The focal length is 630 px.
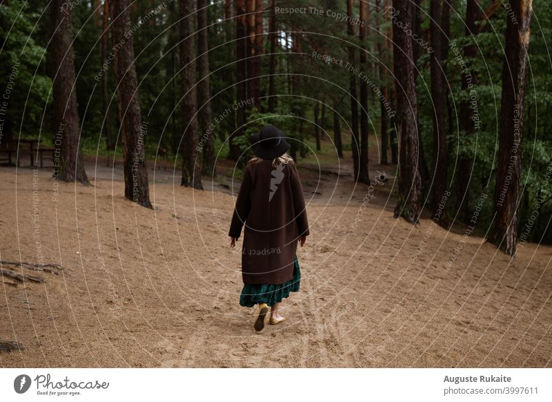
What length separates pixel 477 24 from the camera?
21453mm

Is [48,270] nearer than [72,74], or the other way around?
[48,270]

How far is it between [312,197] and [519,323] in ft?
45.2

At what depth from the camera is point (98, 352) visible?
6.30 m

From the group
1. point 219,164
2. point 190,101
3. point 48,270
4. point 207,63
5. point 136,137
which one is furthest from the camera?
point 219,164

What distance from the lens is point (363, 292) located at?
1020 cm

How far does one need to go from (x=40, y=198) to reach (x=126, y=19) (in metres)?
4.63

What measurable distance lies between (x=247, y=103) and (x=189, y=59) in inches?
309

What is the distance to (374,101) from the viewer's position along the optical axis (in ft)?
153

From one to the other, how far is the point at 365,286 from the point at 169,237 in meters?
4.32

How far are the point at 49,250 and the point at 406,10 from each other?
11.1 m

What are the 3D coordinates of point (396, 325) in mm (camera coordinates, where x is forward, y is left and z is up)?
(8398, -1604, -1660)

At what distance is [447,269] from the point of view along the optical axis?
13086 mm

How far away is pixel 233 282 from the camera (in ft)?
34.1

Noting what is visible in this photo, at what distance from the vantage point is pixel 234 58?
34.8m

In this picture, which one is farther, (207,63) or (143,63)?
(143,63)

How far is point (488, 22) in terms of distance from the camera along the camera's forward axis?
2098cm

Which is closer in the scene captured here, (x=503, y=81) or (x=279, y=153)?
(x=279, y=153)

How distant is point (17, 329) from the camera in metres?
6.58

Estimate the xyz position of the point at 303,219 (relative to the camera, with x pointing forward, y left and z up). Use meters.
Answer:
(7.51, -0.33, -0.22)

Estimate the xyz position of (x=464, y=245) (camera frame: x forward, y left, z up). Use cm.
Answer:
(1578, -471, -111)

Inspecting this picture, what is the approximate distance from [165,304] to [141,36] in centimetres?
2866

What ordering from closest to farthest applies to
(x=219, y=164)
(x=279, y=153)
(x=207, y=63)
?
1. (x=279, y=153)
2. (x=207, y=63)
3. (x=219, y=164)
